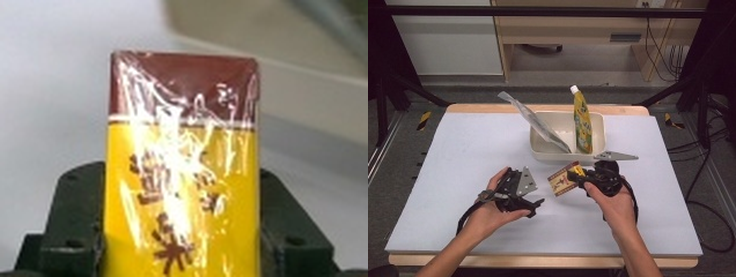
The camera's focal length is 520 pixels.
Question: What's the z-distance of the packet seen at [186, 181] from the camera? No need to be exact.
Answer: approx. 3in

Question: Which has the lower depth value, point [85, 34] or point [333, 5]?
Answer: point [333, 5]

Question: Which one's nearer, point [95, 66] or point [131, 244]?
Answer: point [131, 244]

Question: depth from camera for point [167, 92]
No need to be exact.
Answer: approx. 3in

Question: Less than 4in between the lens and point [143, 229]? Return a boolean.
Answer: true

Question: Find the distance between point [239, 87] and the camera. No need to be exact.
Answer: approx. 4in

